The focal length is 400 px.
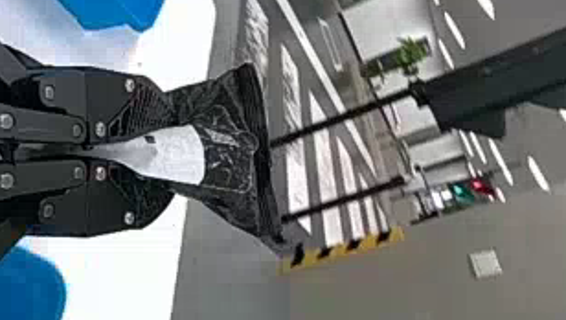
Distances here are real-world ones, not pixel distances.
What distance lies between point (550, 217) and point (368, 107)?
1.092 meters

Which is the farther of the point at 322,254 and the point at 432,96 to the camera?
the point at 322,254

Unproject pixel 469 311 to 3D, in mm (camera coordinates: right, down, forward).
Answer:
(908, 739, 1906)

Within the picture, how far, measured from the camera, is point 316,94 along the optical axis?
17.438 feet

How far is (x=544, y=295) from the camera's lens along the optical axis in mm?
1788

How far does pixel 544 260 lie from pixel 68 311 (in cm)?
212.8

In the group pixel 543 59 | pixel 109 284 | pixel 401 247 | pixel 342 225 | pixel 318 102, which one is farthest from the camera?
pixel 318 102

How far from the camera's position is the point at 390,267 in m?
2.229

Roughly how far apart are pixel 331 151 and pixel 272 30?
161.3cm

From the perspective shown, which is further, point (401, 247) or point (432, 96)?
point (401, 247)

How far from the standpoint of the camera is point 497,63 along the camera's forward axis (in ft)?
5.886

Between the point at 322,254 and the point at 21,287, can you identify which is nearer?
the point at 21,287

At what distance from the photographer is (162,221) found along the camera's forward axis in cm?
49.8

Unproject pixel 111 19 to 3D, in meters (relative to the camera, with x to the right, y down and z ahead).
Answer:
(-0.195, -0.160, 0.458)

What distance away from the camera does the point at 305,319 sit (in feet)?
7.522

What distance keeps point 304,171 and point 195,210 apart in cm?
182.4

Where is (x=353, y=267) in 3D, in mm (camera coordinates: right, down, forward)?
(417, 630, 2336)

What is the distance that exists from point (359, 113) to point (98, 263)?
1722 mm

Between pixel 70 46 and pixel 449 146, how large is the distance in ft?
33.443

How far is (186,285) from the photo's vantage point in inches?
67.81

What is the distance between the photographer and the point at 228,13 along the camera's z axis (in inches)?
130.18

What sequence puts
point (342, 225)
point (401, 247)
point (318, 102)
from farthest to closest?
point (318, 102) > point (342, 225) > point (401, 247)

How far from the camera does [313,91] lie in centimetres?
513.6
